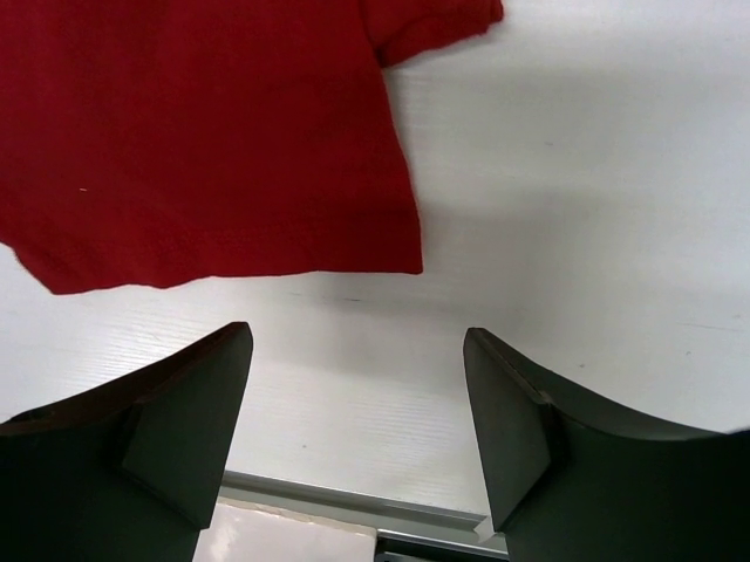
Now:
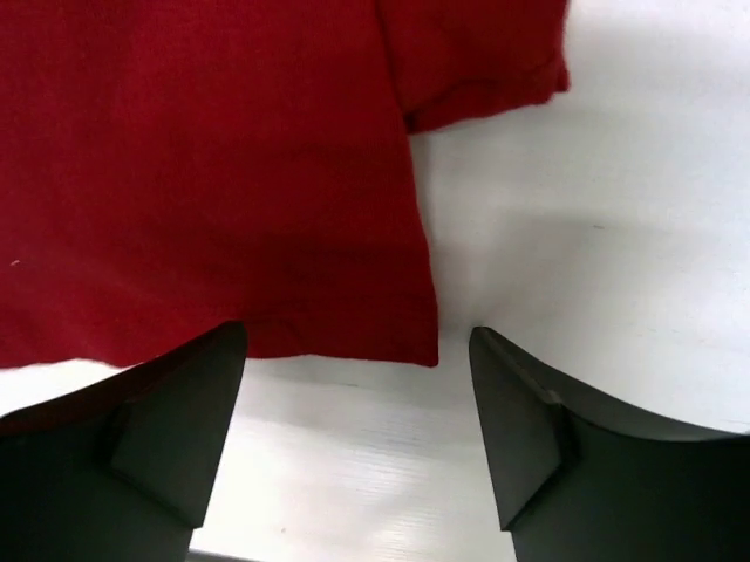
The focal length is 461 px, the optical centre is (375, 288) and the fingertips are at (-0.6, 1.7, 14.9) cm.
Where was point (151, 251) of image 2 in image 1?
[185, 176]
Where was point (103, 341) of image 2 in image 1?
[149, 264]
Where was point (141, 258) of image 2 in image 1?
[177, 183]
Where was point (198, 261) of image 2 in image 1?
[222, 186]
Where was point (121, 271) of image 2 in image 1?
[162, 196]
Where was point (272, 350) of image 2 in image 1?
[287, 268]
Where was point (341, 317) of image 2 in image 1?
[341, 234]
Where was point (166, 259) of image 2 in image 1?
[197, 184]
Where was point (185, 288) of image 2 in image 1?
[213, 211]
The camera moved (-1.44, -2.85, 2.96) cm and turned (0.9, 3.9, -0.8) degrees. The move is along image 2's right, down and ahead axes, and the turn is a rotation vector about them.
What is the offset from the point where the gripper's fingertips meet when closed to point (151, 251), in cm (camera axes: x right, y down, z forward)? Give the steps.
Same point in image 1: (185, 176)
Lens distortion: small
Corrected for the turn = (185, 176) rotated by (-0.9, -3.9, 0.8) degrees = (150, 177)
Parallax in y = 177 − 251 = -74 px
Pixels from centre = 177 − 288 = -111 px
Depth = (focal length × move down − pixels from centre × move ahead) / parallax = (461 × (-2.85) − (-111) × 2.96) / (-74) = (-1313.85 − (-328.56)) / (-74) = -985.29 / (-74) = 13.3 cm
Right of the camera = (x − centre x) × depth / focal length = (151 − 375) × 13.3 / 461 = -6.5 cm
Down from the camera = (y − centre y) × depth / focal length = (251 − 288) × 13.3 / 461 = -1.1 cm
From the fingertips = (right, down, depth) − fingertips = (-6.5, -1.1, 13.3) − (-0.6, 1.7, 14.9) = (-5.9, -2.8, -1.6) cm
Is that point where the fingertips would close? no
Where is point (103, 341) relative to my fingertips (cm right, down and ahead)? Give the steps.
Same point in image 1: (149, 264)
Lens distortion: small
Corrected for the turn = (149, 264) rotated by (-0.9, -3.9, 0.8) degrees = (109, 267)
Parallax in y = 267 − 341 = -74 px
Pixels from centre = 267 − 288 = -21 px
Depth = (focal length × move down − pixels from centre × move ahead) / parallax = (461 × (-2.85) − (-21) × 2.96) / (-74) = (-1313.85 − (-62.16)) / (-74) = -1251.69 / (-74) = 16.9 cm
Right of the camera = (x − centre x) × depth / focal length = (103 − 375) × 16.9 / 461 = -10.0 cm
Down from the camera = (y − centre y) × depth / focal length = (341 − 288) × 16.9 / 461 = 1.9 cm
From the fingertips = (right, down, depth) − fingertips = (-10.0, 1.9, 16.9) − (-0.6, 1.7, 14.9) = (-9.4, 0.2, 2.0) cm
Is that point where the fingertips would close? no
